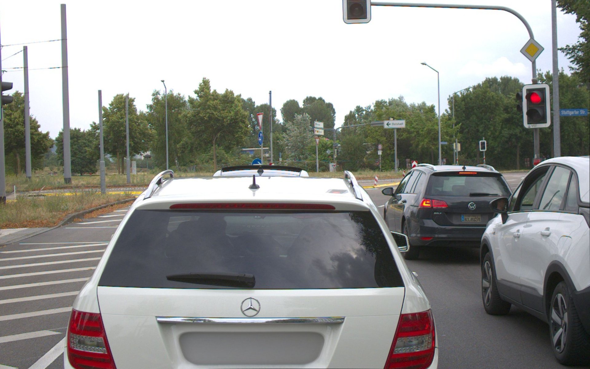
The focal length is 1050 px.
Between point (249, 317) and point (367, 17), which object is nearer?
point (249, 317)

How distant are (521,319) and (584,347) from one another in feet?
8.82

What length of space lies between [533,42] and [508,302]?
580 inches

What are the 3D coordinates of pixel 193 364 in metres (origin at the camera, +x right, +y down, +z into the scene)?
(-0.41, 0.74, 4.29)

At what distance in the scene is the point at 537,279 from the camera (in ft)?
28.5

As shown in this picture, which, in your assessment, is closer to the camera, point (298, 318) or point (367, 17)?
point (298, 318)

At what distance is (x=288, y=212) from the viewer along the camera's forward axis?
461 cm

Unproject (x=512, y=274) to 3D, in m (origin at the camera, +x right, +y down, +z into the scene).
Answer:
(2.01, 0.85, 9.64)

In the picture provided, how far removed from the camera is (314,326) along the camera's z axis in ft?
14.1

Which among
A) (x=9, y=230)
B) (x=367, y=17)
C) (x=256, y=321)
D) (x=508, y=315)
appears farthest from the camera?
(x=367, y=17)

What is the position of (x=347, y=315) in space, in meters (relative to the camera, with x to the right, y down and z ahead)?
(0.22, 0.55, 4.31)

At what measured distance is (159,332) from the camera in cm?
424

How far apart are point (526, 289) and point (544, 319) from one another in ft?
3.37

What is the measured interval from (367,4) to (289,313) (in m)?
20.4

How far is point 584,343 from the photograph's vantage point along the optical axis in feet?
24.7

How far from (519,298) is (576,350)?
71.0 inches

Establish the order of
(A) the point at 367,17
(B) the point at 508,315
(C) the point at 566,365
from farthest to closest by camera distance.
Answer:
1. (A) the point at 367,17
2. (B) the point at 508,315
3. (C) the point at 566,365

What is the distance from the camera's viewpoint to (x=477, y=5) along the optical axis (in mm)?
24097

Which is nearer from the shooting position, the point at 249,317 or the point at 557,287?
the point at 249,317

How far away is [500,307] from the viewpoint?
10244mm

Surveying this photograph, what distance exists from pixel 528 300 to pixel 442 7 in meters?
15.9

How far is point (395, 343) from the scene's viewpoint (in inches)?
172

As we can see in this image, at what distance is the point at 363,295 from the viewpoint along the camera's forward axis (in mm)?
4296
